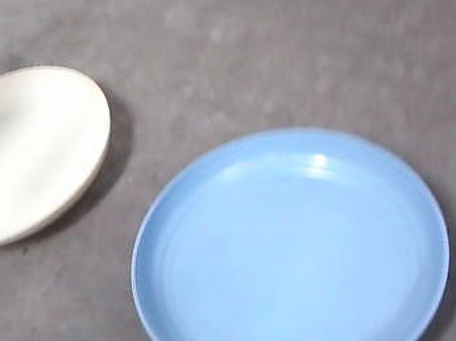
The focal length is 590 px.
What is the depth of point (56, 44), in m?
0.626
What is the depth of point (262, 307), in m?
0.384
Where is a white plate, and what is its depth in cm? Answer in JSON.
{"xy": [5, 159], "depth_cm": 54.8}
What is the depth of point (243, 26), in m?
0.547
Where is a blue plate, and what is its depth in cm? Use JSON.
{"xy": [293, 252], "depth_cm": 39.9}
